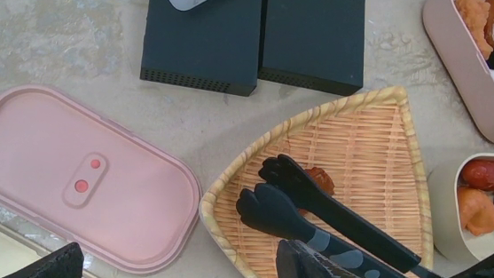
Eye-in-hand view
In this image, the pink lid at 55,162 sits on the gripper's left.
The axial distance from the jaws to the pink lid at 55,162 is 134 millimeters.
Horizontally, the food at 491,176 is offset from the gripper to the right.
The camera depth at the food at 491,176 is 348 millimeters.
